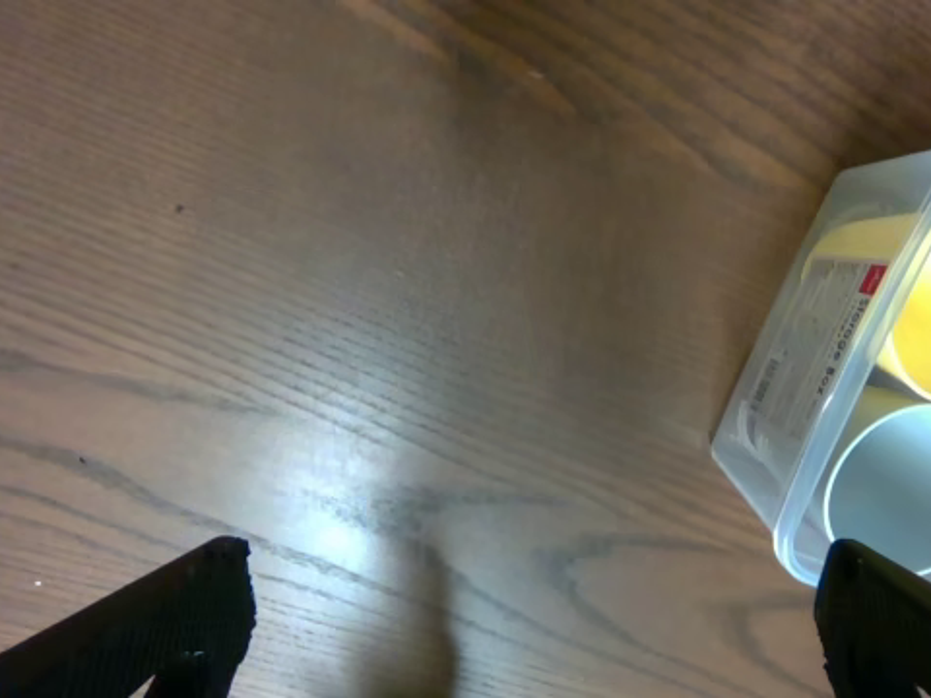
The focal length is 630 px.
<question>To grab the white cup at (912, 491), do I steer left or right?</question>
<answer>Right.</answer>
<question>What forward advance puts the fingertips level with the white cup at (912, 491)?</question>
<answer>15.4 cm.</answer>
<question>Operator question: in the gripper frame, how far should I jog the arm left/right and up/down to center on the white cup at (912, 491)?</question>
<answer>Right by 17.4 cm / down by 10.8 cm.</answer>
